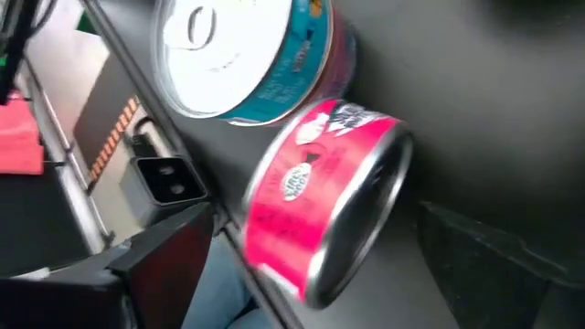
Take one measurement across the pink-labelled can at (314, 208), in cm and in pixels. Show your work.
Real span ≈ 7.1 cm
Endpoints: (277, 283), (364, 108)
Span in pixels = √((364 - 277)² + (283 - 108)²) = 195 px
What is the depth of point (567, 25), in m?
0.121
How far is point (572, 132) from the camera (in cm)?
12.0
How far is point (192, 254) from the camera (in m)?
0.088
